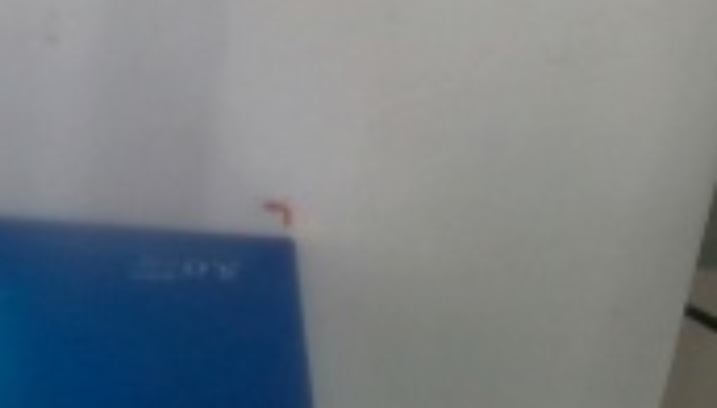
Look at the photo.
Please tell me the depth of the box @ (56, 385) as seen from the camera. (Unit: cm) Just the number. 21.0
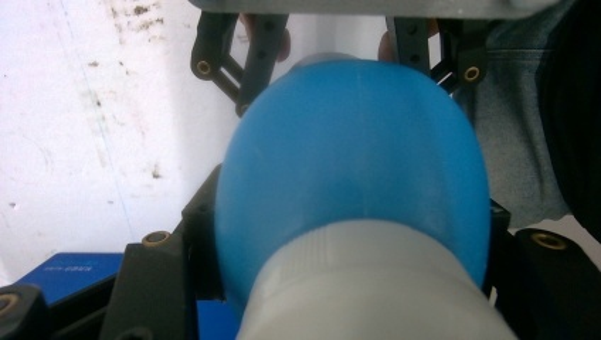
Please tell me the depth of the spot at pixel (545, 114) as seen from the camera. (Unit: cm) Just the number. 31.8
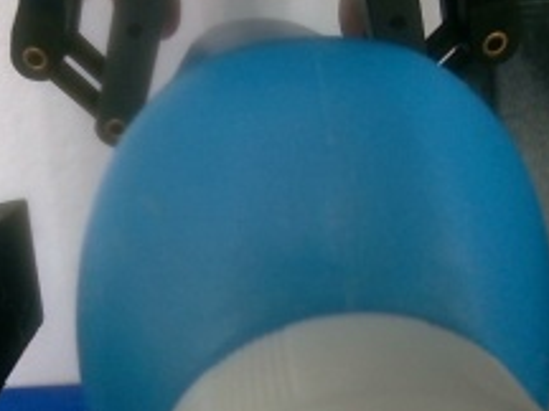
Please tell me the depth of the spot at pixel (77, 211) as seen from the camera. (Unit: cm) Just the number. 26.1
